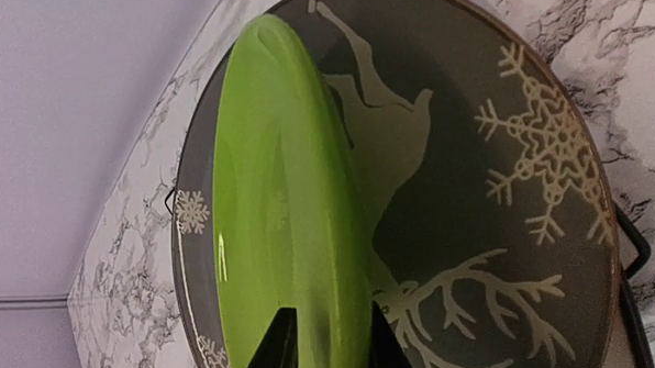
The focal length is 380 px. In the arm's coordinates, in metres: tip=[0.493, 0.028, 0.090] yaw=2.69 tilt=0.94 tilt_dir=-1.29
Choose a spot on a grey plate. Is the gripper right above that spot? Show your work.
Grey plate: pixel (491, 188)
Where the gripper would land: (321, 322)
Error right in the picture ≈ 0.038 m
Error up in the picture ≈ 0.035 m
Picture right, in the arm's axes = (cos(yaw), sin(yaw)) = (cos(2.69), sin(2.69)) = (-0.900, 0.436)
Picture up, in the arm's axes = (-sin(yaw), cos(yaw)) = (-0.436, -0.900)
Move = error right · picture right + error up · picture up = 0.038 · (-0.900, 0.436) + 0.035 · (-0.436, -0.900) = (-0.049, -0.015) m
Target = tip + move = (0.493, 0.028) + (-0.049, -0.015) = (0.444, 0.013) m
Length of the move = √((-0.049)² + (-0.015)²) = 0.051 m
Lined up (within 0.02 m)? 0.051 ≥ 0.02, so no
